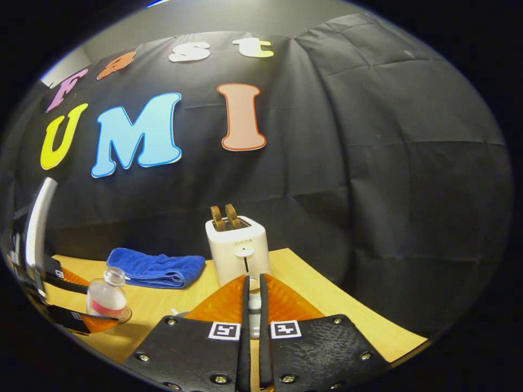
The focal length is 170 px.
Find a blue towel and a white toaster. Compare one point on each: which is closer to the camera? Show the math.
Blue towel: pixel (160, 271), depth ≈ 41.6 cm
White toaster: pixel (238, 244), depth ≈ 34.3 cm
Comparison: 34.3 < 41.6
Closer to the camera: white toaster
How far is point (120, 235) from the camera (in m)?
0.480
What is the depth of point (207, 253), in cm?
57.6
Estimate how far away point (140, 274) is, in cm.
39.7
